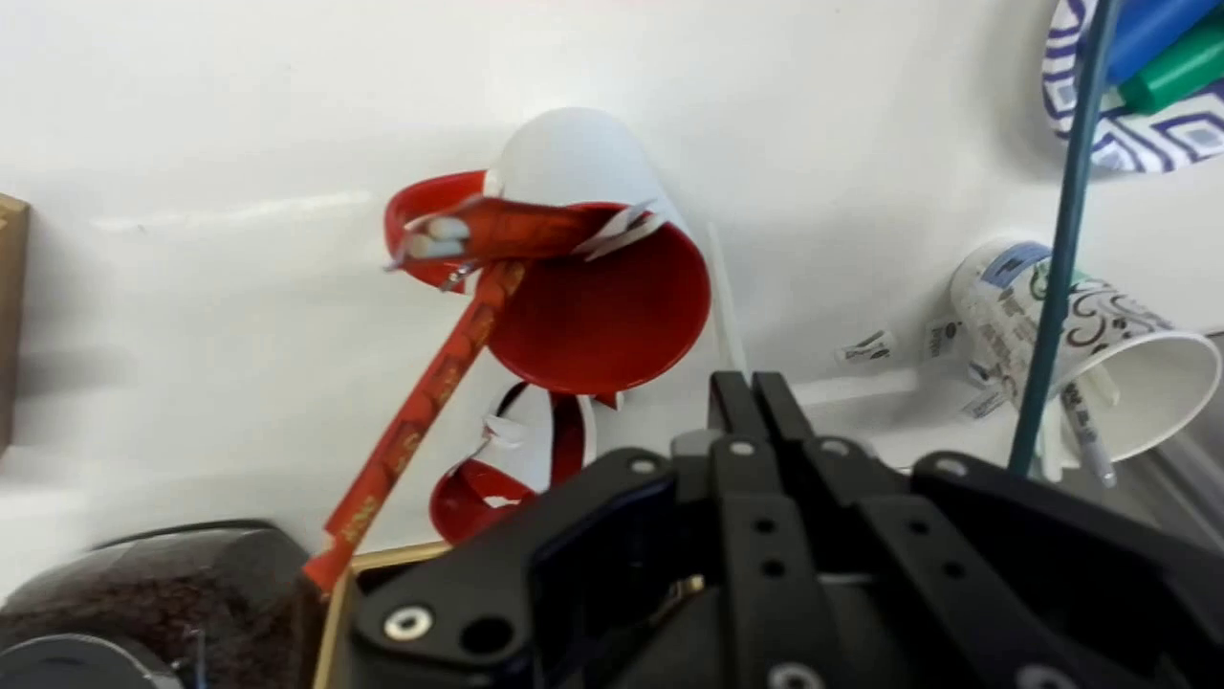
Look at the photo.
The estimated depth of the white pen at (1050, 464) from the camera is 32.9 cm.
